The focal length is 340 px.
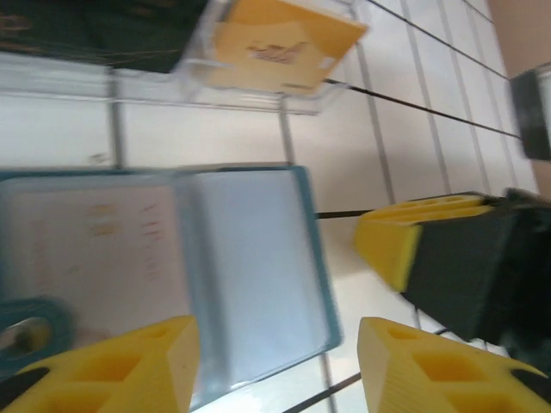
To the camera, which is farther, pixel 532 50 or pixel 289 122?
pixel 532 50

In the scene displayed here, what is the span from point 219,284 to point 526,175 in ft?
1.71

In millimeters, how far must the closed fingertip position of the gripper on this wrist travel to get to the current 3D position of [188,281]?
64

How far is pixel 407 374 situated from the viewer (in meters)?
0.06

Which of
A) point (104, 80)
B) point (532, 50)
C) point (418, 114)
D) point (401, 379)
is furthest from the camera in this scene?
point (532, 50)

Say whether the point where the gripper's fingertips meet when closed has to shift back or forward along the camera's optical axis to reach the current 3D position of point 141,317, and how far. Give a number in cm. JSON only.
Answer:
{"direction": "forward", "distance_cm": 3.6}

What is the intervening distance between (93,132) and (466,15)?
53.9cm

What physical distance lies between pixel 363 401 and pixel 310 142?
16.3cm

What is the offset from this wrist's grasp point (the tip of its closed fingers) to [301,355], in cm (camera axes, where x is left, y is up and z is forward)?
(-1.3, -4.1, 7.9)

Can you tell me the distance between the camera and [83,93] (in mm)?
144

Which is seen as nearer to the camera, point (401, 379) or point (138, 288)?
point (401, 379)

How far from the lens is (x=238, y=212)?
6.58 inches

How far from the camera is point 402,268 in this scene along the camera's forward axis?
0.502ft

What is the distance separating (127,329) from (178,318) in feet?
0.17

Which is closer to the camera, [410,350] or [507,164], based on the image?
[410,350]

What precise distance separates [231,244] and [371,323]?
0.09m

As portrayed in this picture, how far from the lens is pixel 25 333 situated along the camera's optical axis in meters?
0.10

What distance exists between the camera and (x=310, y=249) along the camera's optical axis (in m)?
0.19

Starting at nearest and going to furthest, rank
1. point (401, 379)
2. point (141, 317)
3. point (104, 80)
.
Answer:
point (401, 379) → point (141, 317) → point (104, 80)

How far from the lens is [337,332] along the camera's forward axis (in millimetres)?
192

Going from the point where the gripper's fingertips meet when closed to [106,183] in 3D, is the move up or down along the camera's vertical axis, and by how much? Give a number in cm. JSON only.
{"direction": "up", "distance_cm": 4.4}

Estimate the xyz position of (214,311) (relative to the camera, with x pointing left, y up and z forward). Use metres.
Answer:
(0.026, -0.046, 0.151)

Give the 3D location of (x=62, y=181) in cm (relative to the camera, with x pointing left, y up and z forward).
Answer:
(7.9, 1.0, 12.6)

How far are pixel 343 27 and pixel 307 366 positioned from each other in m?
0.18

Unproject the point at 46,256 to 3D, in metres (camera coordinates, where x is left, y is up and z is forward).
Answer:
(0.079, -0.017, 0.116)

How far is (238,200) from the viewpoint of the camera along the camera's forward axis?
0.17 metres

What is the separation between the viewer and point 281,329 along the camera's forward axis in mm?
170
